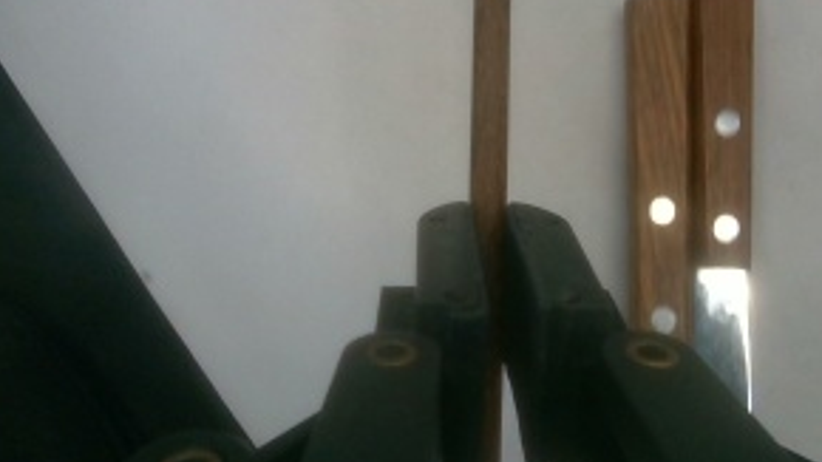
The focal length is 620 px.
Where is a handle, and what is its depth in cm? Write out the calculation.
Location: (656, 9)
Endpoints: (631, 166), (687, 165)
Span in pixels = sqrt((687 - 631)^2 + (166 - 165)^2) = 56 px
Actual span ≈ 1.4 cm
Distance from the camera = focal length * actual span / span in pixels = 620 * 1.4 / 56 = 15.5 cm
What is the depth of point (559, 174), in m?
0.169
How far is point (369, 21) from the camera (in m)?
0.185
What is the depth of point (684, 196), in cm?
15.1
